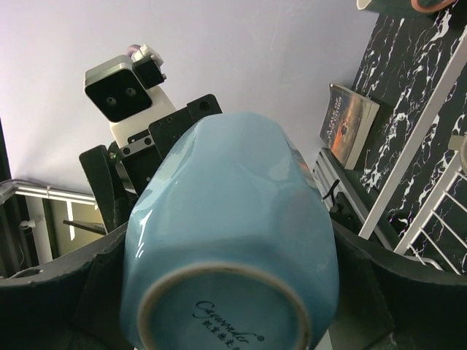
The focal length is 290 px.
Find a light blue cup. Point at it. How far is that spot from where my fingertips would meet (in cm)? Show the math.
Where the fingertips would meet: pixel (232, 215), depth: about 14.9 cm
Light blue cup: pixel (230, 260), depth: about 7.0 cm
Forward = object depth - fingertip depth = 7.0 - 14.9 = -7.9 cm
Right of the fingertips: about 0.0 cm
Down from the fingertips: about 0.1 cm
Total distance = sqrt(forward^2 + right^2 + down^2) = sqrt((-7.9)^2 + 0.0^2 + 0.1^2) = 7.9 cm
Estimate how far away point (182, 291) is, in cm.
7.4
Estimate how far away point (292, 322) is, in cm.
7.8
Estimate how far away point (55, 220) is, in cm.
303.0
